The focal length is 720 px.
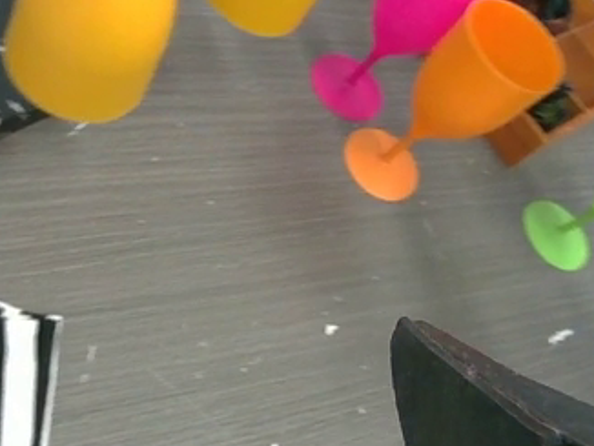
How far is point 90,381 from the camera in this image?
435mm

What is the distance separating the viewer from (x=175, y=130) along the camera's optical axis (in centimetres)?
55.8

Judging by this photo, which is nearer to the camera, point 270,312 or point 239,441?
point 239,441

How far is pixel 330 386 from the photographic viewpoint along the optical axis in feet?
1.704

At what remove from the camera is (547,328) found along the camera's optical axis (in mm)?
655

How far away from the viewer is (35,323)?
414 millimetres

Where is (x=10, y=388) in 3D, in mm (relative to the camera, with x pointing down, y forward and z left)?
(97, 395, 166)

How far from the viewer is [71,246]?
1.542ft

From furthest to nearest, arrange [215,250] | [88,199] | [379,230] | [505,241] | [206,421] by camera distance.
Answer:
[505,241], [379,230], [215,250], [88,199], [206,421]

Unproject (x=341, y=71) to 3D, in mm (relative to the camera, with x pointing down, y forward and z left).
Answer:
(-140, 679, -39)

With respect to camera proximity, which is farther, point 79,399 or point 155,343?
point 155,343

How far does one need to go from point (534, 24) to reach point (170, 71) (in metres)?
0.278

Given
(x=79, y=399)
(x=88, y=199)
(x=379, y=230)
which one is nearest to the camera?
(x=79, y=399)

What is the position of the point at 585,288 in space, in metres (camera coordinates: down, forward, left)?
(0.062, 0.705, -0.267)

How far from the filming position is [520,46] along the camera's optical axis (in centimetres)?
56.0

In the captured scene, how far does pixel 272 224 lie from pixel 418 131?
140 millimetres

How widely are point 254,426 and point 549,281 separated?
1.118ft

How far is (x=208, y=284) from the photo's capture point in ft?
1.670

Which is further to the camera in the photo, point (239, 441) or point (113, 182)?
point (113, 182)

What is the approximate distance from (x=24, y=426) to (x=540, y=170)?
1.857 ft

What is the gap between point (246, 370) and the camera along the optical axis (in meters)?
0.492

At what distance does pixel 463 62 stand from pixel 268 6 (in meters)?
0.147

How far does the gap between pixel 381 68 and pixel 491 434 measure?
0.638 metres
